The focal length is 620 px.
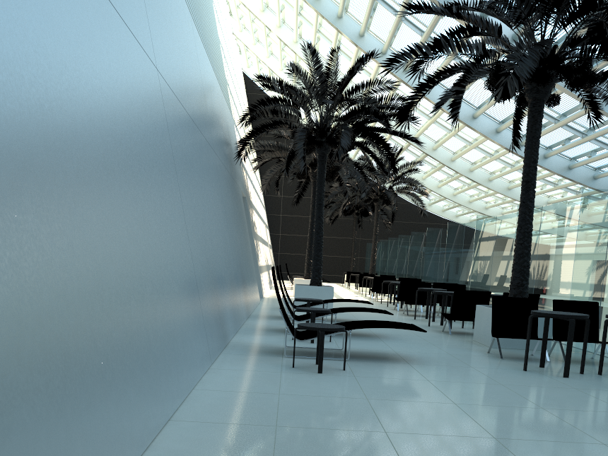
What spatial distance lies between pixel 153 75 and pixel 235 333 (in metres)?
4.61

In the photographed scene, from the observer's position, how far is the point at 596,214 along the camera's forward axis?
33.5 feet

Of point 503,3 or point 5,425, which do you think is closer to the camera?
point 5,425

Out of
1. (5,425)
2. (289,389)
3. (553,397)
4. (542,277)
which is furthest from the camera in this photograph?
(542,277)

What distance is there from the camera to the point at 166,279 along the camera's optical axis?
5.33 metres

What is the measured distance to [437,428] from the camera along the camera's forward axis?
15.2 ft

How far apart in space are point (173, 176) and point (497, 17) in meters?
7.16

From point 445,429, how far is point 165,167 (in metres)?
3.72

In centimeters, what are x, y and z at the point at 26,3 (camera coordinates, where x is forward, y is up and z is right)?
(329, 110, -138)

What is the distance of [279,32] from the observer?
94.6 ft

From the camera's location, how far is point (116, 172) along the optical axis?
4.37 meters

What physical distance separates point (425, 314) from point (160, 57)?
11326mm

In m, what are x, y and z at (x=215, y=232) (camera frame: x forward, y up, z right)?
(9.72, -0.07, -1.38)

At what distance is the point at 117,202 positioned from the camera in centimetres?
422

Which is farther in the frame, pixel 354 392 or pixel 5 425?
pixel 354 392

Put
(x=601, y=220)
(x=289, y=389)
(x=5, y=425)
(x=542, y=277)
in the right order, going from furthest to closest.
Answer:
(x=542, y=277), (x=601, y=220), (x=289, y=389), (x=5, y=425)

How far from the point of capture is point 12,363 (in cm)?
223

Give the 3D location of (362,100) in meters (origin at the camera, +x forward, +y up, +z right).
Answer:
(15.35, 2.93, 1.36)

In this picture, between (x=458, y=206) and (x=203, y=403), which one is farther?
(x=458, y=206)

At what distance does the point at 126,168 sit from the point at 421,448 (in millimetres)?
2938

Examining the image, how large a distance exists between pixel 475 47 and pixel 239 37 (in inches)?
1018

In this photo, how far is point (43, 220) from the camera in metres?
2.86

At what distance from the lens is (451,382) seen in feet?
22.0
